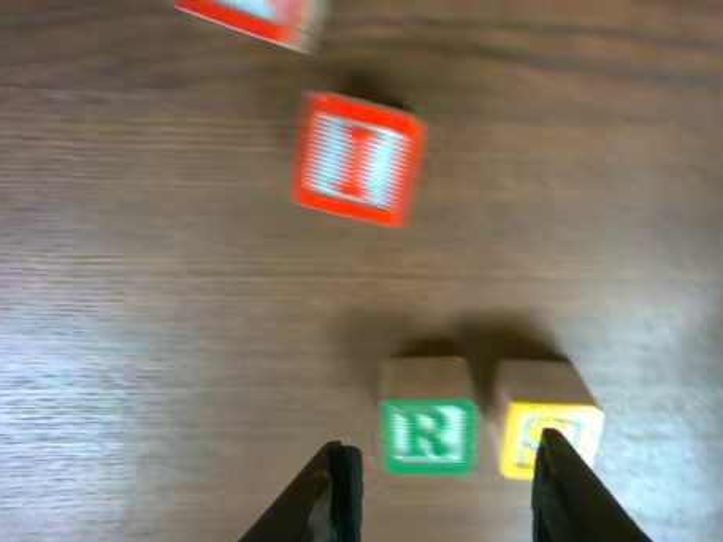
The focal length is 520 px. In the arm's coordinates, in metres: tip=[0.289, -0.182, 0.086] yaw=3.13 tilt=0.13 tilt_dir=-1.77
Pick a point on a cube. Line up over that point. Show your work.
Cube: pixel (362, 137)
Going straight down, the gripper lands at: (420, 293)
Error right in the picture ≈ -0.017 m
Error up in the picture ≈ 0.056 m
Picture right, in the arm's axes = (cos(yaw), sin(yaw)) = (cos(3.13), sin(3.13)) = (-1.000, 0.012)
Picture up, in the arm's axes = (-sin(yaw), cos(yaw)) = (-0.012, -1.000)
Move = error right × picture right + error up × picture up = -0.017 × (-1.000, 0.012) + 0.056 × (-0.012, -1.000) = (0.016, -0.056) m
Goal = tip + move = (0.289, -0.182) + (0.016, -0.056) = (0.305, -0.238) m
Distance to move = √(0.016² + (-0.056)²) = 0.058 m
Lined up before moving (within 0.02 m)? 0.058 ≥ 0.02, so no
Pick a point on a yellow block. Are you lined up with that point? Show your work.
Yellow block: pixel (574, 419)
Going straight down, the gripper lands at: (420, 293)
Error right in the picture ≈ 0.051 m
Error up in the picture ≈ -0.034 m
Picture right, in the arm's axes = (cos(yaw), sin(yaw)) = (cos(3.13), sin(3.13)) = (-1.000, 0.012)
Picture up, in the arm's axes = (-sin(yaw), cos(yaw)) = (-0.012, -1.000)
Move = error right × picture right + error up × picture up = 0.051 × (-1.000, 0.012) + (-0.034) × (-0.012, -1.000) = (-0.051, 0.035) m
Goal = tip + move = (0.289, -0.182) + (-0.051, 0.035) = (0.238, -0.147) m
Distance to move = √((-0.051)² + 0.035²) = 0.062 m
Lined up (within 0.02 m)? 0.062 ≥ 0.02, so no
